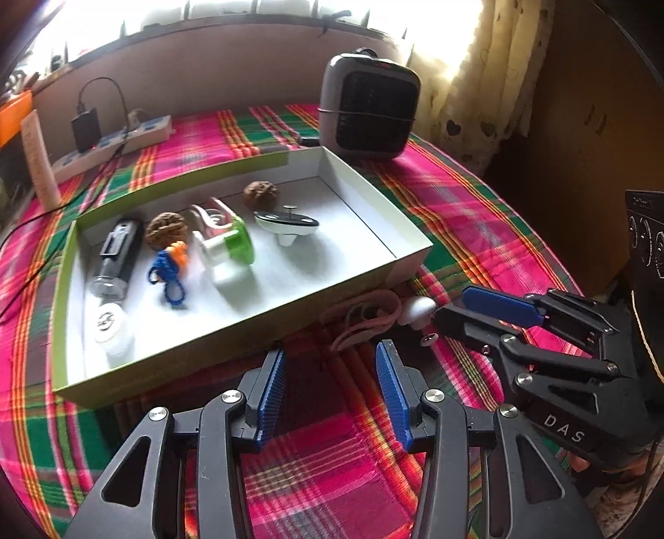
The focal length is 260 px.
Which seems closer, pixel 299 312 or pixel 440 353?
pixel 299 312

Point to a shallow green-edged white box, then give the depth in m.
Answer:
(363, 184), 0.194 m

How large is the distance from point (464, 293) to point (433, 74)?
0.680 m

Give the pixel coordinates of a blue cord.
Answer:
(167,274)

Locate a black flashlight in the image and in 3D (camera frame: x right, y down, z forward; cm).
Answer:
(115, 257), at (-14.4, -1.6, 12.4)

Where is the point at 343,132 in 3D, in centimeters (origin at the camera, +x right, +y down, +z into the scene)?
(1.3, -16.6, 25.1)

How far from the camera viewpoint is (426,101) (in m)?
0.562

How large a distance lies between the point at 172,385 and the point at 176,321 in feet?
0.129

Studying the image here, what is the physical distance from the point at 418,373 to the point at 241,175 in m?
0.200

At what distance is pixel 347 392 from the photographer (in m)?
0.127

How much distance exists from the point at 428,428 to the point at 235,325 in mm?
84

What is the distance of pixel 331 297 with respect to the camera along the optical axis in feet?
0.430

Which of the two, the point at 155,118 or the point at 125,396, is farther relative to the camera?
the point at 155,118

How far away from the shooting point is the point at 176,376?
4.23 inches

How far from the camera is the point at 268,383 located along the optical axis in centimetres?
8.6

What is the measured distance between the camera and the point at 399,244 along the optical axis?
0.183m

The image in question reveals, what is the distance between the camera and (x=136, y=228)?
148 millimetres

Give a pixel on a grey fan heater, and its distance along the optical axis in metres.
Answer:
(367, 104), 0.229 metres

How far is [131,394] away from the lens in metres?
0.096

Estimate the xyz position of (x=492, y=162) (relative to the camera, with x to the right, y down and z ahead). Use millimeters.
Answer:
(644, -477, 797)

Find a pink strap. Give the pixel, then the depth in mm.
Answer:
(362, 317), 142 mm

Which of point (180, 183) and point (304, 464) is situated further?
point (180, 183)

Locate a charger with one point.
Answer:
[86,130]
